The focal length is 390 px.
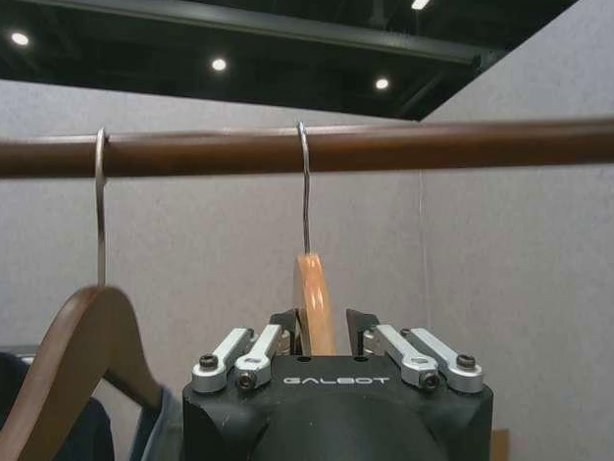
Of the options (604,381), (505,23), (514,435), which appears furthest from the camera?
(505,23)

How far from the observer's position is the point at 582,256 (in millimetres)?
1064

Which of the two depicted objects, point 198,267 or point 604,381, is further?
point 198,267

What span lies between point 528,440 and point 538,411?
115 millimetres

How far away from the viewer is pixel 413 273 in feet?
6.018

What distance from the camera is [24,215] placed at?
1.430m

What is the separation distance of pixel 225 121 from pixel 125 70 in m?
2.431

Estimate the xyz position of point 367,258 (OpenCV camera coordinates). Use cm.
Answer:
(28.2, 13.0, 179.0)

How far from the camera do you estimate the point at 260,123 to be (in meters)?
1.525

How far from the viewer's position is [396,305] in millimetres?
1751

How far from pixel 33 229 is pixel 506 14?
373.3 centimetres

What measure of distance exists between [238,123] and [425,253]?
1.057m

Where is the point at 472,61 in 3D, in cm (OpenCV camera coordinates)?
(140.8, -144.3, 325.6)

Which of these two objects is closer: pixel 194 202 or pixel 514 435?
pixel 514 435

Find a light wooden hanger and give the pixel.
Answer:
(314,291)

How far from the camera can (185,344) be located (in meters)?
1.579

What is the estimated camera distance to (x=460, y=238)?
1600mm

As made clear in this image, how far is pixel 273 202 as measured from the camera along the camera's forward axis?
1746 millimetres
